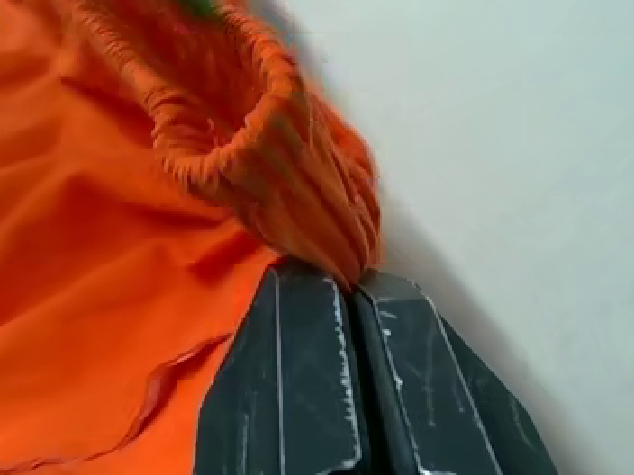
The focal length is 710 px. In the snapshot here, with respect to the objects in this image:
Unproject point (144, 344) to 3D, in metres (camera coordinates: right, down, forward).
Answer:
(-0.040, 0.025, 0.164)

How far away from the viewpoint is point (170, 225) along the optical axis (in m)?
0.184

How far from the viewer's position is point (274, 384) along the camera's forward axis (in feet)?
0.215

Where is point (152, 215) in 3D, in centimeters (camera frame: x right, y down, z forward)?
(-4.3, -0.6, 18.5)

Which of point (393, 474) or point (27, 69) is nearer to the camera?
point (393, 474)

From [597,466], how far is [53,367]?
0.392ft

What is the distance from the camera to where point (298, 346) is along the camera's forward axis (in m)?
0.069

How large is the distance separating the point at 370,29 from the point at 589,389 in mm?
153

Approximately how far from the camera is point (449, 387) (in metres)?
0.066

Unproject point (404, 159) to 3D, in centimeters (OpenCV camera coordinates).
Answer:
(2.5, -2.3, 20.8)

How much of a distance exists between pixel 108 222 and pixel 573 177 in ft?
0.400

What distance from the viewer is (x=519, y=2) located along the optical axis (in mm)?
240

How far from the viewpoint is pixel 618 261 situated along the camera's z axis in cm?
16.6

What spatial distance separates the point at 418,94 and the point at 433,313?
0.162 m

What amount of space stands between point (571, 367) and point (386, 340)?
0.097 meters

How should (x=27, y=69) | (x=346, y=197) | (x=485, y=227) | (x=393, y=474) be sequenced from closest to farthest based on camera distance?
(x=393, y=474)
(x=346, y=197)
(x=485, y=227)
(x=27, y=69)

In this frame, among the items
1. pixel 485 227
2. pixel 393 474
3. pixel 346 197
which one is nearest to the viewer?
pixel 393 474

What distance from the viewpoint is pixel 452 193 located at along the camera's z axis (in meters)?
0.194

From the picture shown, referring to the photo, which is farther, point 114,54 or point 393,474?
point 114,54

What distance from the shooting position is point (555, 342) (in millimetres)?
158

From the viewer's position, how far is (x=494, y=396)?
0.067m

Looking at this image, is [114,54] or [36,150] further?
[36,150]
